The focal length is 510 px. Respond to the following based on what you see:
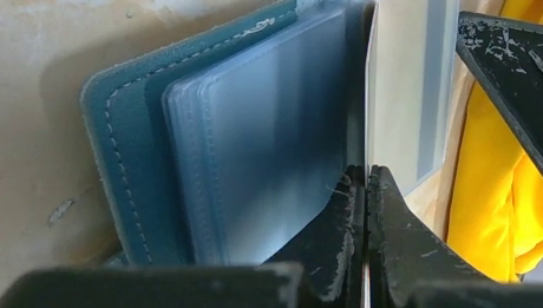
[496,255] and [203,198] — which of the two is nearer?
[203,198]

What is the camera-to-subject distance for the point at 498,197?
10.54 inches

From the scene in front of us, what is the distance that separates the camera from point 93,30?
3.92 inches

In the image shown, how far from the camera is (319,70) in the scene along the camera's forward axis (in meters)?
0.14

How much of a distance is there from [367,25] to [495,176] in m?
0.15

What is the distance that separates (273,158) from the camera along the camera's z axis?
136mm

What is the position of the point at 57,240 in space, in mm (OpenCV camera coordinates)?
(-41, 16, 110)

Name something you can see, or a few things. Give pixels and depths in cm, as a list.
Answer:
- thin credit card [368, 87]: 16.1 cm

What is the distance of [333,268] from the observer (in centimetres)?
8.0

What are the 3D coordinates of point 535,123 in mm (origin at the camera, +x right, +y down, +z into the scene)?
(102, -11, 183)

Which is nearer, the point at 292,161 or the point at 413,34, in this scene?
the point at 292,161

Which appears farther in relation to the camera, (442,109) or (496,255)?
(496,255)

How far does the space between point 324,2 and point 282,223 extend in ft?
0.21

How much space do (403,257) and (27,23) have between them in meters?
0.07

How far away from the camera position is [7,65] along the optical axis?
0.09 meters

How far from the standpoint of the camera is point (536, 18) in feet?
0.85

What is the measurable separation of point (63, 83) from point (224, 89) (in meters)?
0.03

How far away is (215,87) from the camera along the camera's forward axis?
11.3 cm
